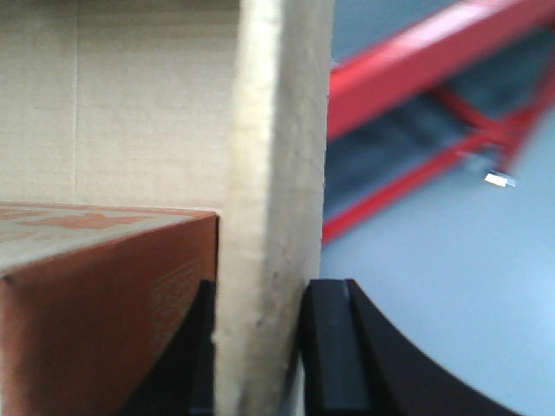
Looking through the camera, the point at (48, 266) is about 102 mm away.
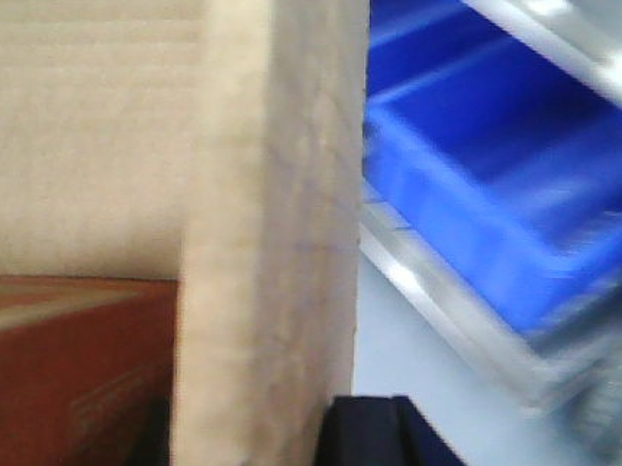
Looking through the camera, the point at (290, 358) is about 85 mm away.
